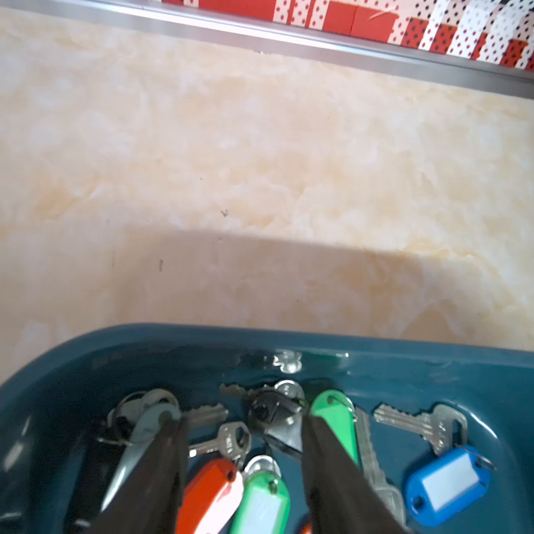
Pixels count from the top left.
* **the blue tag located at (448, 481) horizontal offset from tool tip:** right by 0.102 m
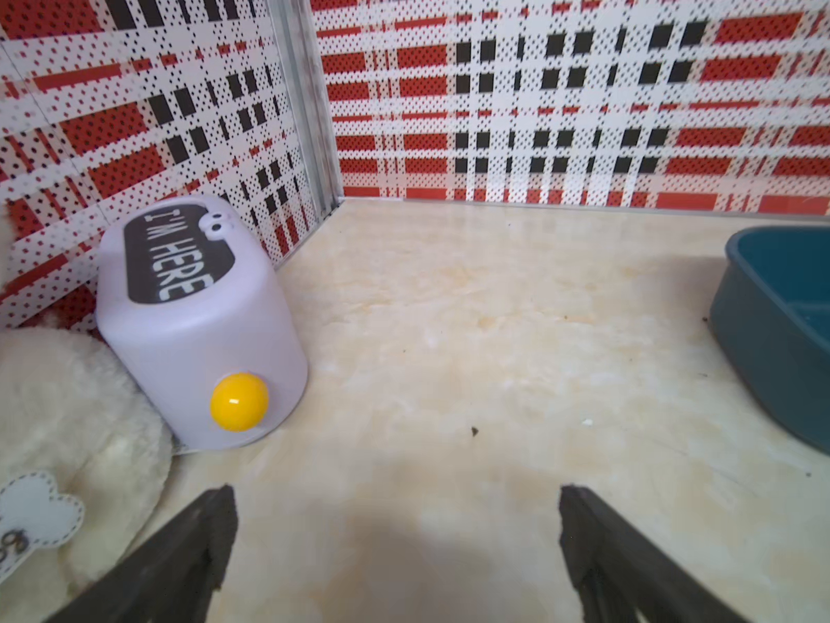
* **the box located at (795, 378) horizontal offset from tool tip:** right by 0.232 m
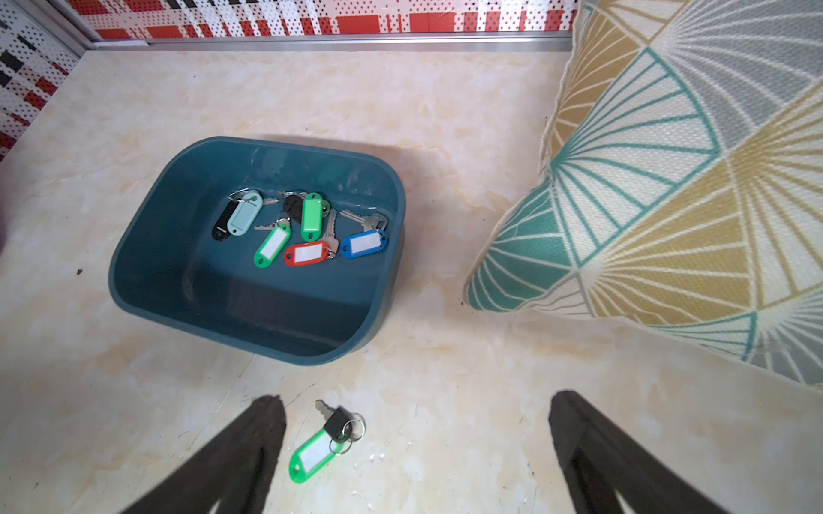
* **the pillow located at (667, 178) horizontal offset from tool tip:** right by 0.119 m
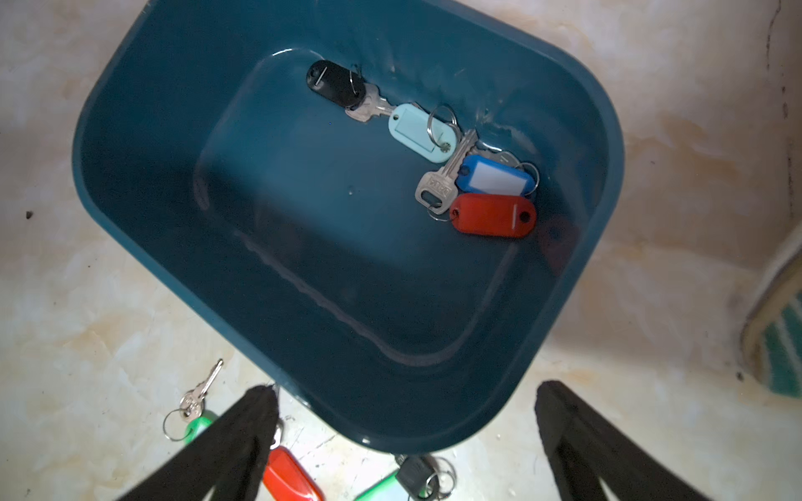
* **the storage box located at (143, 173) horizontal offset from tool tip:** left by 0.164 m
